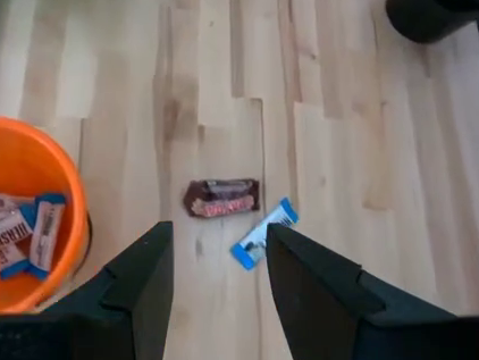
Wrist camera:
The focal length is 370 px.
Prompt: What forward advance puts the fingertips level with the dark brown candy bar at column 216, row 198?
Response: around 301mm

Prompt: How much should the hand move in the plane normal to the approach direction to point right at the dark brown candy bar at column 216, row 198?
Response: right by 21mm; down by 119mm

